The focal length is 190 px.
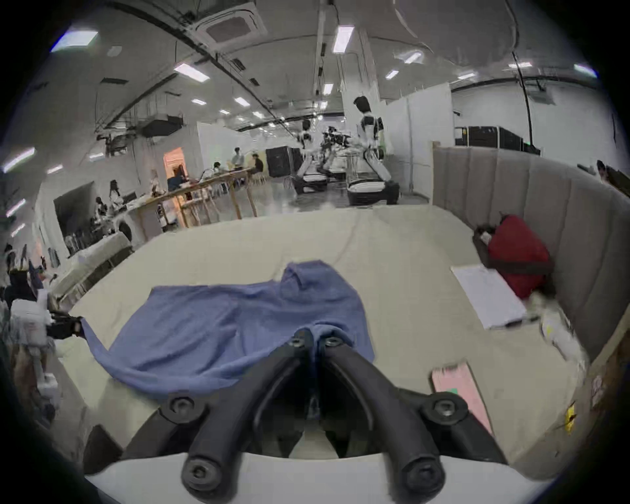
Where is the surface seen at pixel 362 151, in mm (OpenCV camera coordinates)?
(629, -1331, 2182)

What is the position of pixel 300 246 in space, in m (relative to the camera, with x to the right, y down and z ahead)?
(-0.053, -0.022, 0.657)

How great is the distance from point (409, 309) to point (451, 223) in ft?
1.82

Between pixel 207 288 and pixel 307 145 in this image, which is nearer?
pixel 207 288

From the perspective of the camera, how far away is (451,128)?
159.0 centimetres

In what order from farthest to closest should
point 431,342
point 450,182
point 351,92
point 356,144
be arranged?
1. point 351,92
2. point 356,144
3. point 450,182
4. point 431,342

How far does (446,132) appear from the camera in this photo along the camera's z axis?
5.545 feet

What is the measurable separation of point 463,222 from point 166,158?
883.5 cm

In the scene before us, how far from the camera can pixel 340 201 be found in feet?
9.55

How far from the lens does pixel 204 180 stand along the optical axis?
64.06 inches

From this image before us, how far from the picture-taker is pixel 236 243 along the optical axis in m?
0.76

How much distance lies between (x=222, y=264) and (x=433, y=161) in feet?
3.80

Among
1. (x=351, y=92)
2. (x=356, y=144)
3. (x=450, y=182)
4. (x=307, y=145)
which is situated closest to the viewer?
(x=450, y=182)

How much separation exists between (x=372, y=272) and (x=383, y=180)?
2.22 m

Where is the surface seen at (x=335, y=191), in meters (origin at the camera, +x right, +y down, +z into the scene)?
(0.409, -1.235, 3.648)

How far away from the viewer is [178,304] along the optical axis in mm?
411

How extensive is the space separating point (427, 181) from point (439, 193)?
2.09m

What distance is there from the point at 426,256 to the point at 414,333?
289mm

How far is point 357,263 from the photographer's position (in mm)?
521

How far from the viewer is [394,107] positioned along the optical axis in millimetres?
2565

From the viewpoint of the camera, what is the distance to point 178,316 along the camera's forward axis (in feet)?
1.22

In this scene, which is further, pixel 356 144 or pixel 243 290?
pixel 356 144

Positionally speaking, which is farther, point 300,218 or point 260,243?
point 300,218
